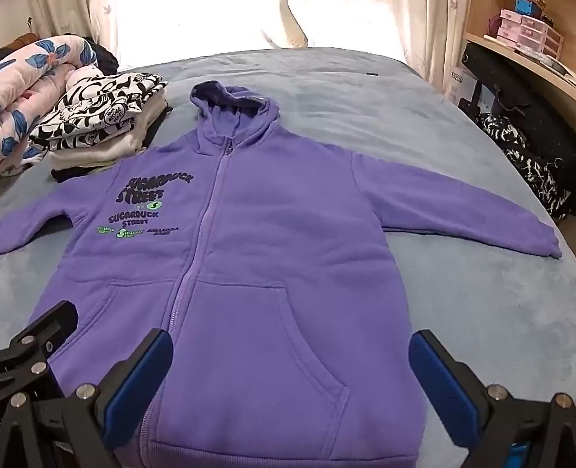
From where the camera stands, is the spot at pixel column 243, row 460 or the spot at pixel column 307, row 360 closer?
the spot at pixel column 243, row 460
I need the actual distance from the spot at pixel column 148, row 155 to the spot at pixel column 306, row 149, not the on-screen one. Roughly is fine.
32 cm
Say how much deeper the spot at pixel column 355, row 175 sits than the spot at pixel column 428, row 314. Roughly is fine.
16 cm
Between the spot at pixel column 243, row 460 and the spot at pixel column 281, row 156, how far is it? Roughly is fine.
45 cm
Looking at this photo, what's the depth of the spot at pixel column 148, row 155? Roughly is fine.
52 cm
